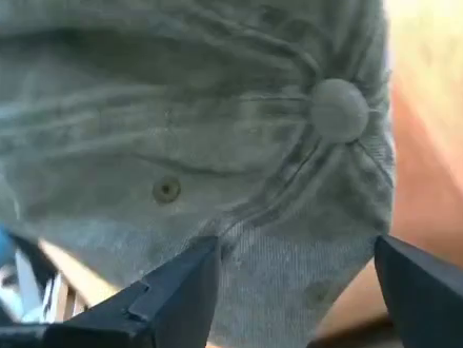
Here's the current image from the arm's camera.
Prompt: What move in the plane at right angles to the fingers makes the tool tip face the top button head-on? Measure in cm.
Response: 0.9 right / 4.4 up

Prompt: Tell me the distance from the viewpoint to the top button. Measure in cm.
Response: 9.6

